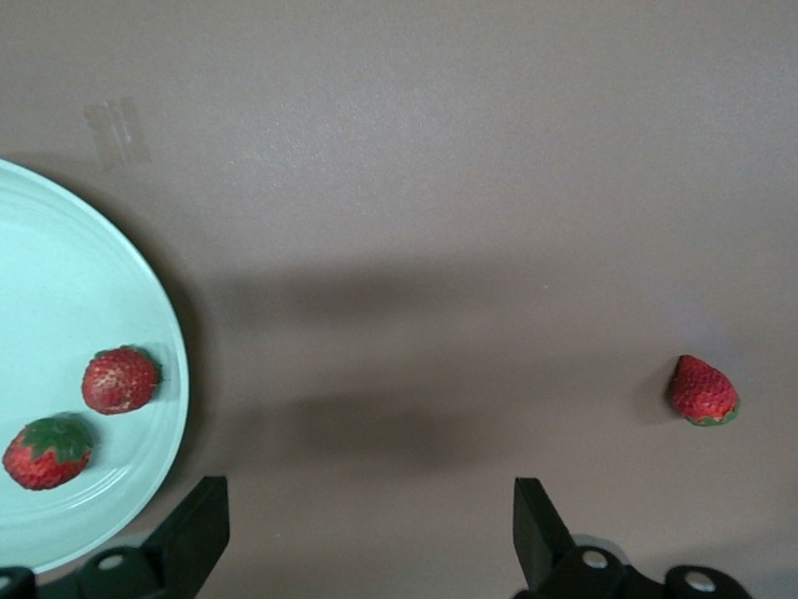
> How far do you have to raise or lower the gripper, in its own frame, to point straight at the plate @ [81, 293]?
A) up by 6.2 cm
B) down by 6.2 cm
A)
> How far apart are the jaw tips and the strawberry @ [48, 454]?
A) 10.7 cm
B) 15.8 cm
B)
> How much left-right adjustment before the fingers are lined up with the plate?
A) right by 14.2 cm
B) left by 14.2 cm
B)
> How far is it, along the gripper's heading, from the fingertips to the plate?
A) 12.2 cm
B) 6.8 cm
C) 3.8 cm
B)
